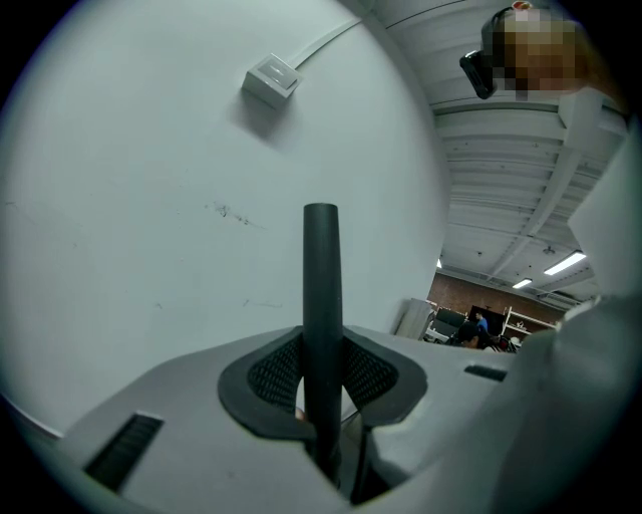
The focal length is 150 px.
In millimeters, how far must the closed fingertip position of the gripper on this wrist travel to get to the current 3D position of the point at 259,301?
236

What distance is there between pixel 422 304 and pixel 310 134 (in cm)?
98.4

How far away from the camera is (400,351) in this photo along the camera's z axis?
6.6 centimetres

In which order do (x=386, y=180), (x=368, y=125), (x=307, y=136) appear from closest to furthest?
(x=307, y=136) < (x=368, y=125) < (x=386, y=180)

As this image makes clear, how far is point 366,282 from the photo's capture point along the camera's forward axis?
21.60 inches

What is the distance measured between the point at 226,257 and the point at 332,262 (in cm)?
22.3

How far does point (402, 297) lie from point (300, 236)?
857mm

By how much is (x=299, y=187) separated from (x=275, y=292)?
0.762 feet

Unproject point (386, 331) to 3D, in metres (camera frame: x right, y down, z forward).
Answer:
(0.411, 0.479, 0.851)

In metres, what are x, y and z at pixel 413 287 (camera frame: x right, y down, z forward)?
(0.692, 0.239, 1.019)

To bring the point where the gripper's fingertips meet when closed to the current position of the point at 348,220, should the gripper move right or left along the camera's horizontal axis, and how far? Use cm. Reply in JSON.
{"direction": "right", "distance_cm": 6.9}

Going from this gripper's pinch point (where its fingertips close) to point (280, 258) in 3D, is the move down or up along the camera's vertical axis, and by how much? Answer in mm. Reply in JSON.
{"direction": "up", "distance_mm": 48}

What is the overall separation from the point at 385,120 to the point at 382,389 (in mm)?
731

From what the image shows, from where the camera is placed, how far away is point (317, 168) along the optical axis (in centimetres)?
31.6

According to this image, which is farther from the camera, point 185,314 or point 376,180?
point 376,180

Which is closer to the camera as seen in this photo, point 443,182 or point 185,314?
point 185,314

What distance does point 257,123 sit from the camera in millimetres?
213

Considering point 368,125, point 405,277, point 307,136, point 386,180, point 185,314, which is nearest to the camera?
point 185,314

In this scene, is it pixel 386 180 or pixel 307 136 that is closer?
pixel 307 136

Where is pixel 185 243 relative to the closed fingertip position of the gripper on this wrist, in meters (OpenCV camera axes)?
(-0.224, -0.073, 0.082)

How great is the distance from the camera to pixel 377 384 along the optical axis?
0.211 feet

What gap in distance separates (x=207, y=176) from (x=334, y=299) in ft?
0.864

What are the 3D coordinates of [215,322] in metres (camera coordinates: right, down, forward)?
(-0.203, 0.129, 0.242)

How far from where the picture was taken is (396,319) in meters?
0.925

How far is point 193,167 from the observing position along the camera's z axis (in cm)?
17.3

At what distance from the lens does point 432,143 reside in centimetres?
87.5

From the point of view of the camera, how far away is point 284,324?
34.8 cm
